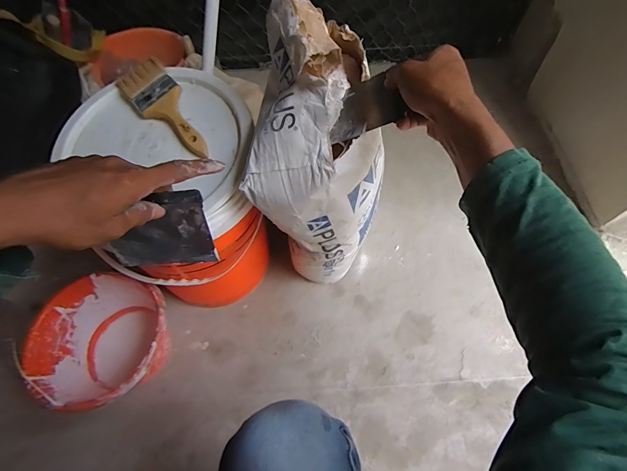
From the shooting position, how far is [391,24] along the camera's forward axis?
45.73 inches

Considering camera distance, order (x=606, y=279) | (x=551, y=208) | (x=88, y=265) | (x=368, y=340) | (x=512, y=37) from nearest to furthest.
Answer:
(x=606, y=279) → (x=551, y=208) → (x=368, y=340) → (x=88, y=265) → (x=512, y=37)

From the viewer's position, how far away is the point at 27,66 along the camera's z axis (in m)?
0.713

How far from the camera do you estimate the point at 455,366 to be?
734 mm

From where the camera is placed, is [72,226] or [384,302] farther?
[384,302]

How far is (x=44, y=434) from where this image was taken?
0.661 meters

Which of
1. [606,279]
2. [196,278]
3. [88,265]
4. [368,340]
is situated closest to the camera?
[606,279]

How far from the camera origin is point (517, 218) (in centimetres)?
27.0

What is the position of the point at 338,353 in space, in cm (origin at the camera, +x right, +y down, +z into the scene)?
(5.5, 25.9, 75.0)

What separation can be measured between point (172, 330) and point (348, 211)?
0.514 metres

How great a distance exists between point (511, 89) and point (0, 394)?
5.359ft

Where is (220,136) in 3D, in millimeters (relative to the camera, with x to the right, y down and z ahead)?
(-144, -152, 527)

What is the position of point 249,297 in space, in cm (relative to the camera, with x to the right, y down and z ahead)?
(-15.0, 14.7, 80.6)

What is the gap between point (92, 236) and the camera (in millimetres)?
277

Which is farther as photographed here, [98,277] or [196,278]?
[98,277]

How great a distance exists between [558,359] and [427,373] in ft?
1.772

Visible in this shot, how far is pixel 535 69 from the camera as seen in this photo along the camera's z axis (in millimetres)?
1077

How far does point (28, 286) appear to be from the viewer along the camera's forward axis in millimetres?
756

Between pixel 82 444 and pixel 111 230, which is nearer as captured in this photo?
pixel 111 230

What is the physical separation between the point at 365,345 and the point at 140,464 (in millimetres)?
490

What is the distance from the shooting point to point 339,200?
46.7cm

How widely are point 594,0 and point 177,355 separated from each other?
4.293ft

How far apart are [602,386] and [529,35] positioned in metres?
1.230
